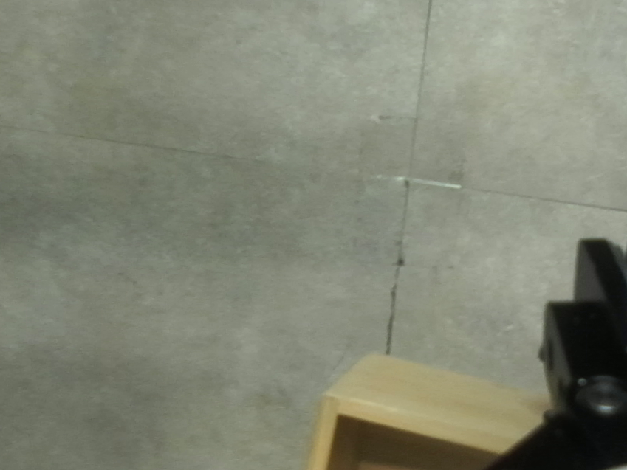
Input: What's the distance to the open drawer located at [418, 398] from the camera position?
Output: The depth is 0.261 m.
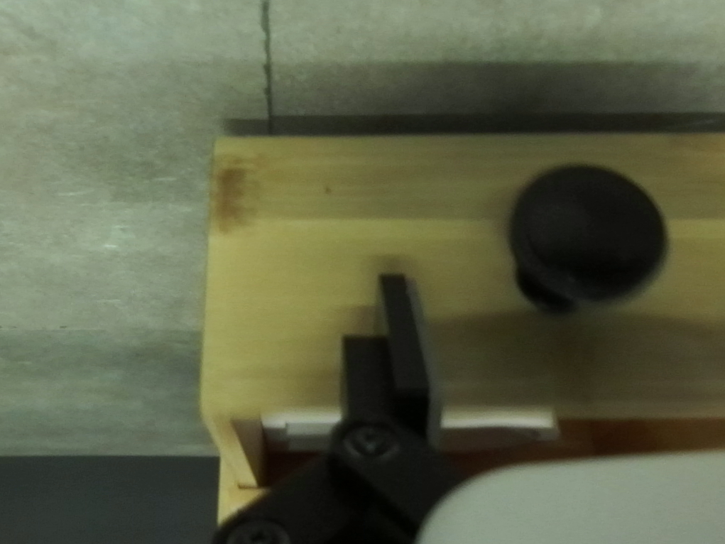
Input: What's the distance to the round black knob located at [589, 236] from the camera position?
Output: The depth is 0.164 m.
